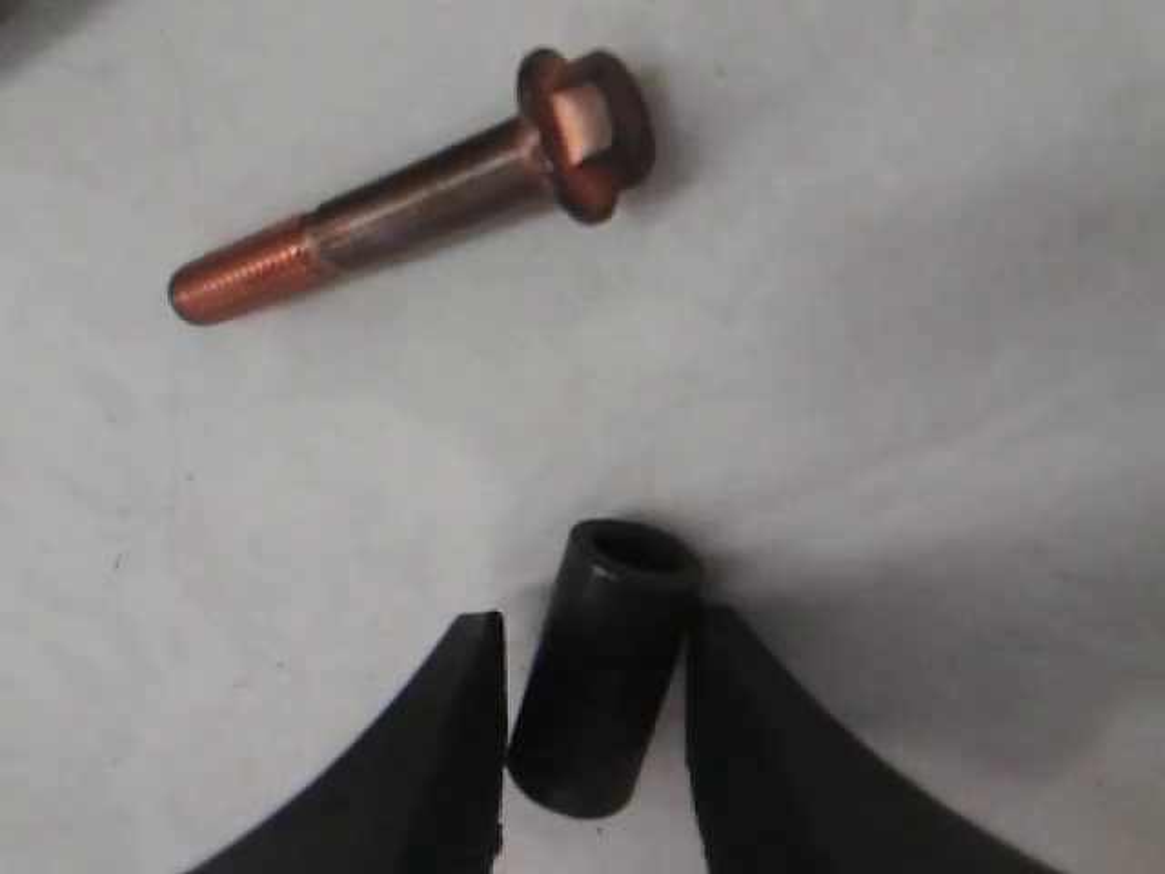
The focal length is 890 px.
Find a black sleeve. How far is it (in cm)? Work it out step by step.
Position in the image: (601, 692)
Opposite edges: (560, 812), (649, 527)
Size in the image = √((649 − 560)² + (812 − 527)²) = 299 px
Actual size ≈ 3.7 cm
Distance from the camera = focal length × actual size / size in the image = 890 × 3.7 / 299 = 11.0 cm
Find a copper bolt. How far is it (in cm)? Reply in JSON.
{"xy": [421, 182], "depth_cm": 10.9}
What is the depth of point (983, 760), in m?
0.111
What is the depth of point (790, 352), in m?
0.111
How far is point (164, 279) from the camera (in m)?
0.141
